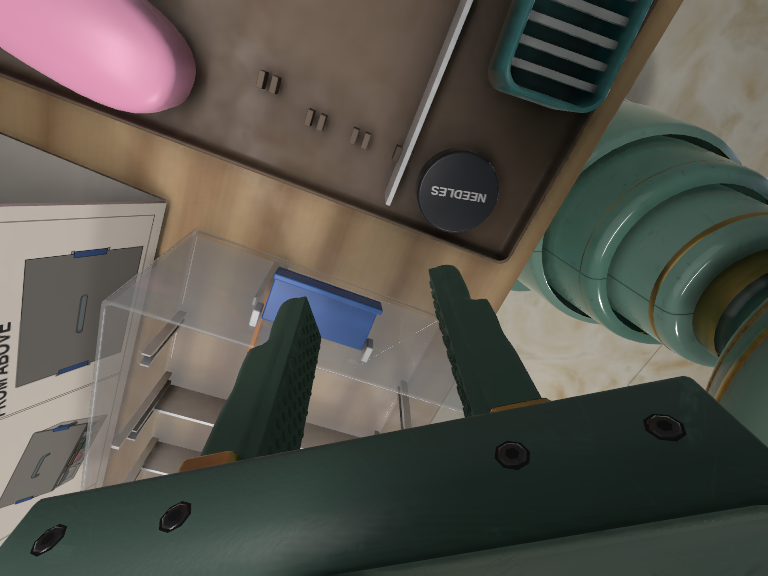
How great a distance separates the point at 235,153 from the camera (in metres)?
0.267

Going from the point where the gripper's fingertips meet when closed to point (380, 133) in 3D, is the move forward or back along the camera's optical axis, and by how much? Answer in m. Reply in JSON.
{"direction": "forward", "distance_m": 0.111}

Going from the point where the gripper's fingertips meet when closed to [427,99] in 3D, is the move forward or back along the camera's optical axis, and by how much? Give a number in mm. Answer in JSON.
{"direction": "forward", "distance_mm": 76}

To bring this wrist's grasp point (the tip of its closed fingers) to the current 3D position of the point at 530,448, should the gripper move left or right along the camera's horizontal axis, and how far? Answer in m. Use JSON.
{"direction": "right", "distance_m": 0.025}

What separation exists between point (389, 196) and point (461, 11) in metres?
0.105

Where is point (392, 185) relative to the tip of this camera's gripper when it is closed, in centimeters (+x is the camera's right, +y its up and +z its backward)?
(1.0, 7.1, -10.0)

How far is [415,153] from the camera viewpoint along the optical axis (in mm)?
270

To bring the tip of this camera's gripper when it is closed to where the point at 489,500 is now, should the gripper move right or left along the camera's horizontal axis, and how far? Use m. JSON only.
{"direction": "right", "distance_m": 0.018}

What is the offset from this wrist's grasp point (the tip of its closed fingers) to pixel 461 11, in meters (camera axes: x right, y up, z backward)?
(0.046, 0.154, -0.061)

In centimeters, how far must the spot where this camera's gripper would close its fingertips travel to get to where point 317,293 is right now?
6.4

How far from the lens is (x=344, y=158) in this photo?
27.1 centimetres

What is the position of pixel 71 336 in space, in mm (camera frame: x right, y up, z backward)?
(-217, -34, -278)

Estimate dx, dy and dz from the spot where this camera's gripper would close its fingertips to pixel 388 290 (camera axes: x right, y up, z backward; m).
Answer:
(0.008, 0.004, -0.168)

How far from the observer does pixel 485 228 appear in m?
0.295

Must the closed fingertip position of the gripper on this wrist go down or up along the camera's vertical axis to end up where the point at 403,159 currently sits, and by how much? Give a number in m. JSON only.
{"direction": "up", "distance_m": 0.084}

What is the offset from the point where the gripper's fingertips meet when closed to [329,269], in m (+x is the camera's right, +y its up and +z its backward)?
(-0.038, 0.021, -0.159)

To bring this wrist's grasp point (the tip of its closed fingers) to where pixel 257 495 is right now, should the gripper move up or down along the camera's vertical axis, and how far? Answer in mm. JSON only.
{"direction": "down", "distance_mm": 25}

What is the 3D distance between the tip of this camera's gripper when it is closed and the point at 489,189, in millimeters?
153
